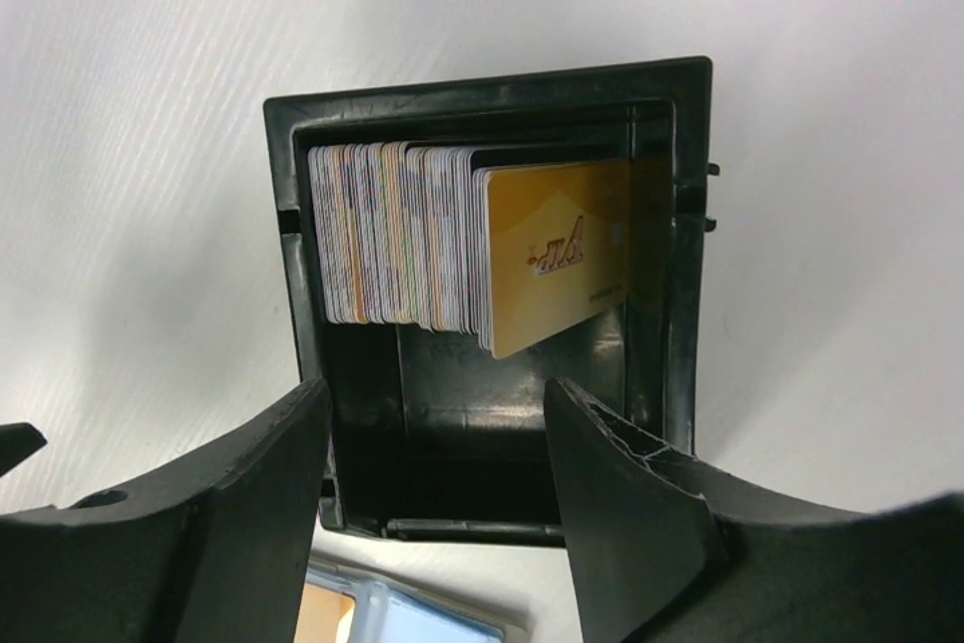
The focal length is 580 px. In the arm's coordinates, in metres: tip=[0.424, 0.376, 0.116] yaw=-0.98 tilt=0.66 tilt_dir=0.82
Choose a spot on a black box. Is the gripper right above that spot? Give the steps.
Black box: at (438, 465)
Where the gripper would land: (478, 305)
Gap right in the picture ≈ -0.016 m
Gap up in the picture ≈ -0.075 m
Picture right, in the arm's axes = (cos(yaw), sin(yaw)) = (cos(-0.98), sin(-0.98)) = (0.557, -0.830)
Picture up, in the arm's axes = (-sin(yaw), cos(yaw)) = (0.830, 0.557)
Move = gap right · picture right + gap up · picture up = -0.016 · (0.557, -0.830) + (-0.075) · (0.830, 0.557) = (-0.071, -0.028) m
New position = tip + move = (0.424, 0.376) + (-0.071, -0.028) = (0.353, 0.348) m
Length of the move = √((-0.071)² + (-0.028)²) = 0.076 m
Lined up (within 0.02 m)? 0.076 ≥ 0.02, so no
